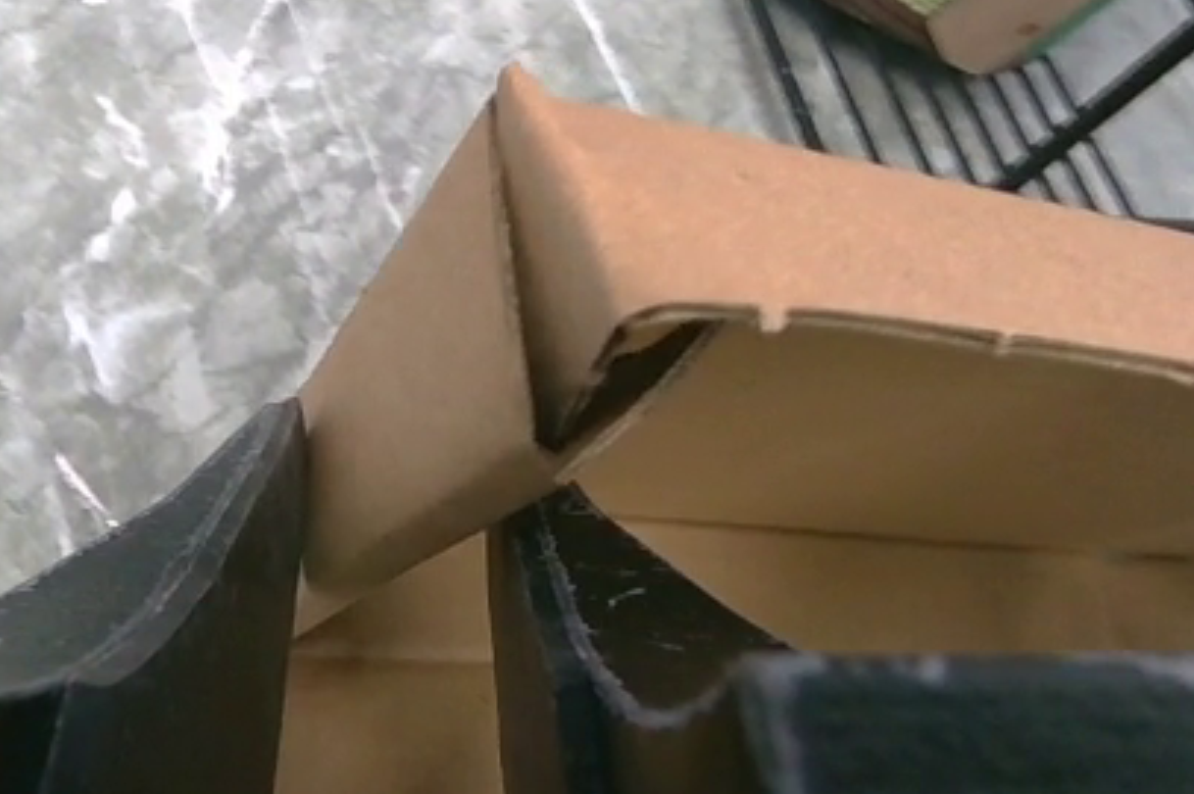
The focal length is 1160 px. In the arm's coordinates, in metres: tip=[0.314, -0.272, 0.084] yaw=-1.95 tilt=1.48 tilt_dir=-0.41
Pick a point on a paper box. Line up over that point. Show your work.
Paper box: pixel (924, 327)
Where the gripper would land: (400, 441)
Error right in the image ≈ 0.020 m
Error up in the image ≈ -0.024 m (measured in the arm's xy plane; from this camera angle, the point appears above the landing spot)
Image right, in the arm's axes = (cos(yaw), sin(yaw)) = (cos(-1.95), sin(-1.95)) = (-0.370, -0.929)
Image up, in the arm's axes = (-sin(yaw), cos(yaw)) = (0.929, -0.370)
Move = error right × image right + error up × image up = 0.020 × (-0.370, -0.929) + (-0.024) × (0.929, -0.370) = (-0.030, -0.010) m
Goal = tip + move = (0.314, -0.272) + (-0.030, -0.010) = (0.284, -0.282) m
Length of the move = √((-0.030)² + (-0.010)²) = 0.032 m
Lined up to begin with (within 0.02 m)? 0.032 ≥ 0.02, so no
